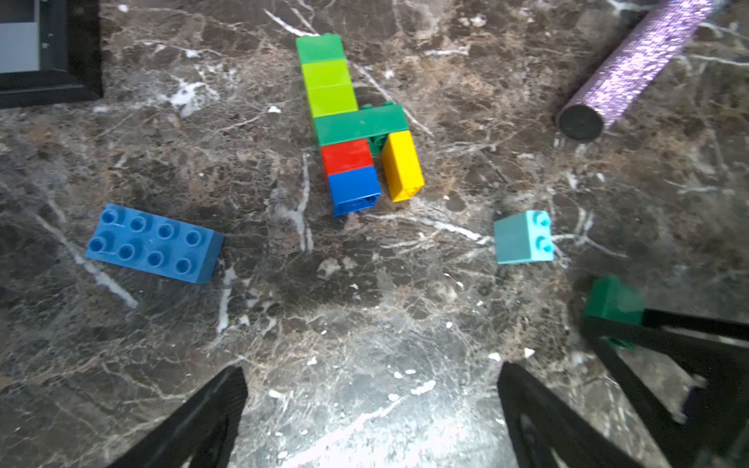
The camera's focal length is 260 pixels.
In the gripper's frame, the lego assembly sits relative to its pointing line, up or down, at 2.6 inches up.
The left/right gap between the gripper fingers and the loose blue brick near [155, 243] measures 5.1 inches left.
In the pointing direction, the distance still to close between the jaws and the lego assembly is 4.9 inches.
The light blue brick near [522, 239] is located 5.7 inches from the end effector's fingertips.
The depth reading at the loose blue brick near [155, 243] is 6.2 inches.
